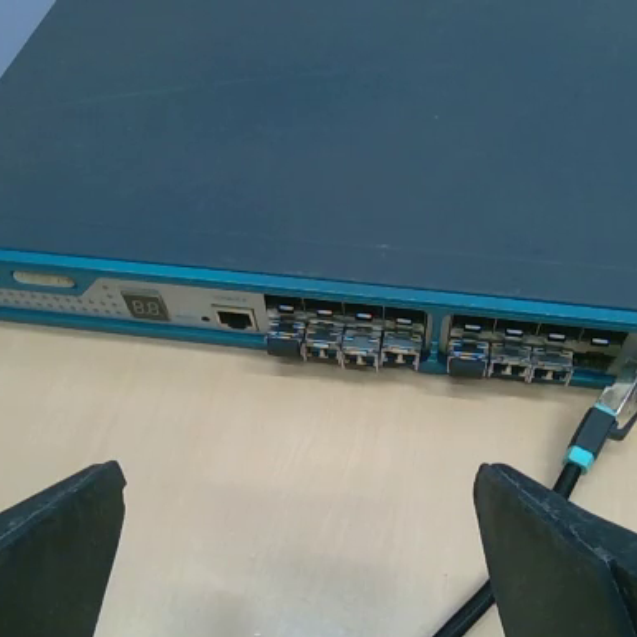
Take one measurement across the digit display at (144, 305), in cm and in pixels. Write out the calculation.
Real size ~ 1.5 cm
Edge pixels: (126, 304), (166, 308)
Size in the image = sqrt((166 - 126)**2 + (308 - 304)**2) = 40 px
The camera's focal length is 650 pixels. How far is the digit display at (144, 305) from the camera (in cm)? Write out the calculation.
Depth = focal length * real size / size in the image = 650 * 1.5 / 40 = 24.4 cm
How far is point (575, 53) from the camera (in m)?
0.270
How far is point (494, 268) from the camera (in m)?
0.214
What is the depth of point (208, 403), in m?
0.244
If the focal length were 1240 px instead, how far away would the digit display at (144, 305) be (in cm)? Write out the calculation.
Depth = focal length * real size / size in the image = 1240 * 1.5 / 40 = 46.5 cm
